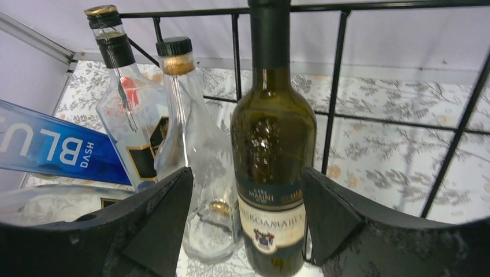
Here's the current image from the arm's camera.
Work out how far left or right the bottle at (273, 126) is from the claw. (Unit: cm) 2.0 to the right
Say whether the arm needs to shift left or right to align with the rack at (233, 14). left
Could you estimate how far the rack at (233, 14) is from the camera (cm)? 19.8
